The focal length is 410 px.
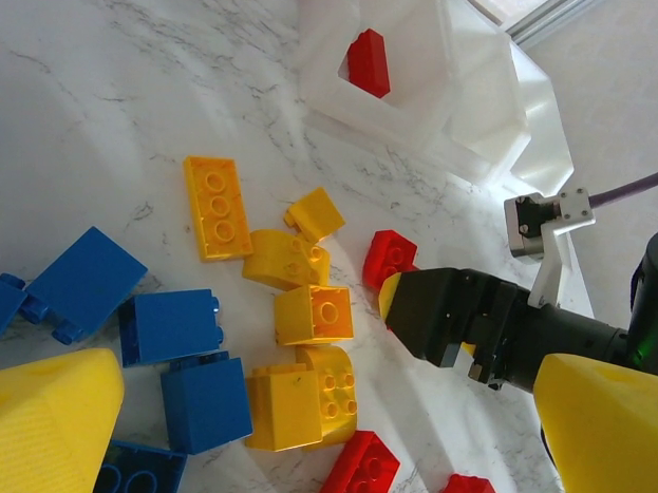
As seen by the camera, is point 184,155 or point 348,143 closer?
point 184,155

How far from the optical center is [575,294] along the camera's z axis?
59.7cm

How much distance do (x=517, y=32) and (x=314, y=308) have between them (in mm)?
781

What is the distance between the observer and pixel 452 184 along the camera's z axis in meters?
0.46

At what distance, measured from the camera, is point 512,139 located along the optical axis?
42.8 centimetres

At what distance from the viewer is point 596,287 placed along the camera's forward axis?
26.11 inches

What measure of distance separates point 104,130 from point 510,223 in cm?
25.6

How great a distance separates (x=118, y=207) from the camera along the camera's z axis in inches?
8.87

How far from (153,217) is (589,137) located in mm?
720

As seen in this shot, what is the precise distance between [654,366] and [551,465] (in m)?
0.31

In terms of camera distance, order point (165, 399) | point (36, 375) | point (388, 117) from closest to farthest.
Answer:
point (36, 375) → point (165, 399) → point (388, 117)

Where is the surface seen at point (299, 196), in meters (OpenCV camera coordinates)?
(-0.022, -0.037, 0.312)

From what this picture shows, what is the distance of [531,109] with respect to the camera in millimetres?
545

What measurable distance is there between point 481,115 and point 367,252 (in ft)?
0.79

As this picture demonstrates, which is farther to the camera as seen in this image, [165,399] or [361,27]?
[361,27]

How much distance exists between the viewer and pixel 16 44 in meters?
0.21

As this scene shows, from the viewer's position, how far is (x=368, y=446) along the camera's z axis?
260 millimetres

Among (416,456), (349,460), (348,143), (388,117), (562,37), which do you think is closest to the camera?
(349,460)

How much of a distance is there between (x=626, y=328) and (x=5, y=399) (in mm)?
759

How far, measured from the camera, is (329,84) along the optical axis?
304mm

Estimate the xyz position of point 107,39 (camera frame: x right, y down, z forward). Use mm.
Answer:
(-136, -127, 249)

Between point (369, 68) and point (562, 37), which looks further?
point (562, 37)

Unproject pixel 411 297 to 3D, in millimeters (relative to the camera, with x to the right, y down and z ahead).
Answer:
(53, 33, 267)
